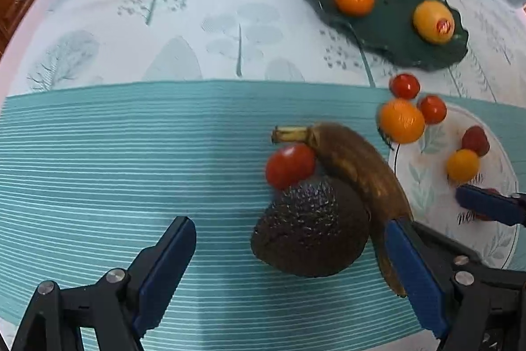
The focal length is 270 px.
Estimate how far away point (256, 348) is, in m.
0.15
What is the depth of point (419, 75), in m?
0.28
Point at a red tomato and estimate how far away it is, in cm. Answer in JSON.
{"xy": [289, 165], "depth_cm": 18.2}
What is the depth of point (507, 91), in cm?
31.5
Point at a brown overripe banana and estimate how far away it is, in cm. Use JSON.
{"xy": [359, 175], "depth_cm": 18.5}
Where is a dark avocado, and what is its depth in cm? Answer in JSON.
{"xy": [311, 233], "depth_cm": 14.4}
